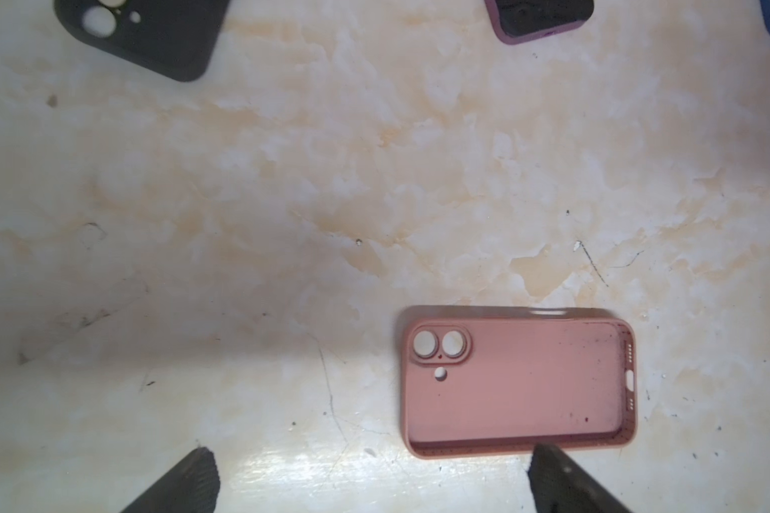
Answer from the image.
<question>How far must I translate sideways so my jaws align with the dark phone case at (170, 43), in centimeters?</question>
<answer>Left: 10.8 centimeters.</answer>
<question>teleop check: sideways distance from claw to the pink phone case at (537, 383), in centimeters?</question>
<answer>Right: 10.6 centimeters.</answer>
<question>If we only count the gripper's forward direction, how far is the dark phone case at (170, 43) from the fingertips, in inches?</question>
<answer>6.3 inches.</answer>
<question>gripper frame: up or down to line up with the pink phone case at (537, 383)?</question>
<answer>Down.</answer>
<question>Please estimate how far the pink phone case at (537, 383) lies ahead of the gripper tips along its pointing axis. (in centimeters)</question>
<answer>9.8 centimeters.</answer>
